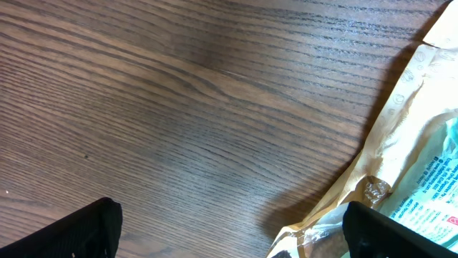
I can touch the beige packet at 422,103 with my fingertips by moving 10.7 cm to the right, 2.9 cm up and 5.0 cm forward.
